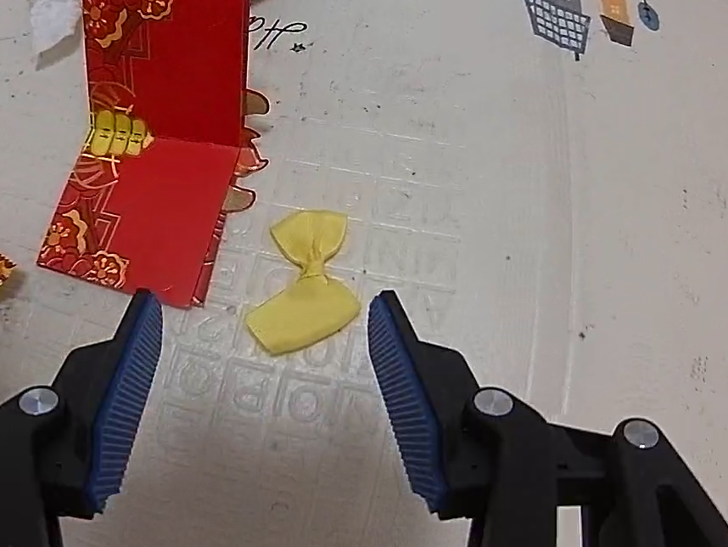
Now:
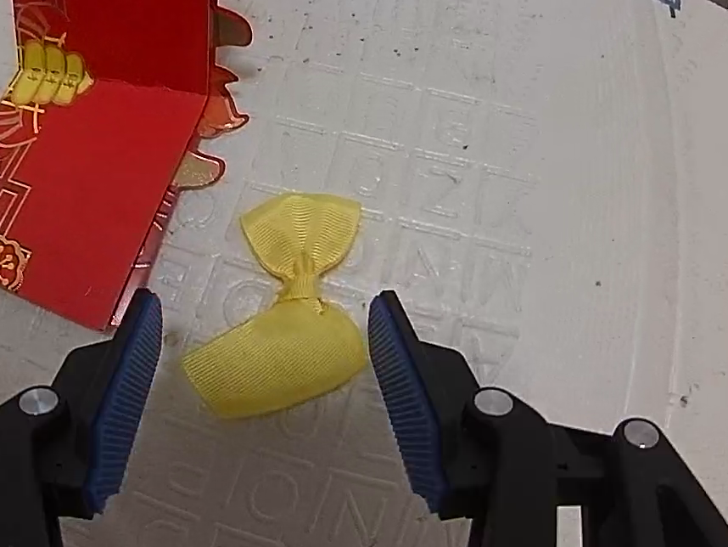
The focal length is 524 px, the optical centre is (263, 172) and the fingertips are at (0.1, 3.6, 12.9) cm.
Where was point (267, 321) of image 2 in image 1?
[293, 292]
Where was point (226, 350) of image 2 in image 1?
[269, 311]
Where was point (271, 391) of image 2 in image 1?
[300, 333]
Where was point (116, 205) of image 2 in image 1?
[185, 225]
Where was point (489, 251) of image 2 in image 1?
[432, 240]
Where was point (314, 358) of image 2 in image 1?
[325, 312]
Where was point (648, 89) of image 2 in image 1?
[551, 121]
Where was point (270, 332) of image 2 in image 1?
[295, 298]
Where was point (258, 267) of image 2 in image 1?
[284, 258]
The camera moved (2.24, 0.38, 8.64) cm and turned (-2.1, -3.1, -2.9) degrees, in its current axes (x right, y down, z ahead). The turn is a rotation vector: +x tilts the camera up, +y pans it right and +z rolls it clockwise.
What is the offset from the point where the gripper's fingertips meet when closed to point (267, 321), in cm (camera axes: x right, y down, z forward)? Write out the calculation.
Match in image 1: (293, 292)
Lens distortion: small
With the camera's turn undone = (293, 292) rotated by (2.1, 3.1, 2.9) degrees = (316, 274)
Shift in x = 316 - 267 = 49 px
Pixels from centre = 316 - 263 = 53 px
Depth = (focal length * move right - pixels from centre * move ahead) / shift = (524 * 2.24 - 53 * 8.64) / 49 = (1173.76 - 457.92) / 49 = 715.84 / 49 = 14.6 cm
Right of the camera ≈ 0.1 cm
Down from the camera ≈ 4.3 cm
Offset = (right, down, depth) - fingertips = (0.1, 4.3, 14.6) - (0.1, 3.6, 12.9) = (0.0, 0.7, 1.7) cm
Between the fingers? maybe
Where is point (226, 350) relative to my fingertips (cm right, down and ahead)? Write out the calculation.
Match in image 1: (269, 311)
Lens distortion: small
With the camera's turn undone = (269, 311) rotated by (2.1, 3.1, 2.9) degrees = (291, 292)
Shift in x = 291 - 226 = 65 px
Pixels from centre = 291 - 263 = 28 px
Depth = (focal length * move right - pixels from centre * move ahead) / shift = (524 * 2.24 - 28 * 8.64) / 65 = (1173.76 - 241.92) / 65 = 931.84 / 65 = 14.3 cm
Right of the camera ≈ -1.0 cm
Down from the camera ≈ 5.1 cm
Offset = (right, down, depth) - fingertips = (-1.0, 5.1, 14.3) - (0.1, 3.6, 12.9) = (-1.1, 1.5, 1.4) cm
Between the fingers? maybe
